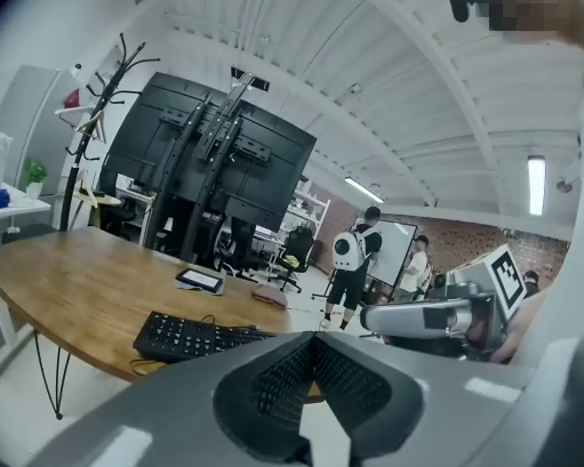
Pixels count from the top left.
Estimate the distance from the camera to point (246, 252).
Answer: Close to 6.9 ft.
Estimate the distance from the camera to point (269, 175).
Answer: Close to 3.3 ft.
Estimate the distance from the camera to point (404, 156).
Answer: Close to 7.9 ft.
Estimate the distance from the camera to point (218, 231).
Answer: Close to 5.8 ft.
Estimate the distance from the camera to point (324, 174).
Answer: Close to 13.6 ft.
Estimate the distance from the camera to point (470, 307).
Answer: Close to 0.3 ft.
Distance, point (470, 307) to point (246, 252)?
Answer: roughly 7.0 ft
Let me know the depth of point (225, 348).
Answer: Its depth is about 1.0 ft.
